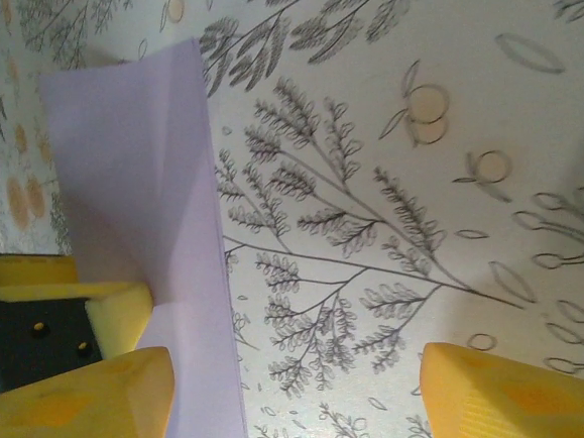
Query: The paper located at (139, 174) closer than 8 cm to the lens? Write 1 for yes and 0 for no.
Result: 0
Query: Point (331, 127) closer than 24 cm to the lens? Write 1 for yes and 0 for no.
Result: 1
Query: Point (550, 201) closer than 4 cm to the lens? Write 1 for yes and 0 for no.
Result: 0
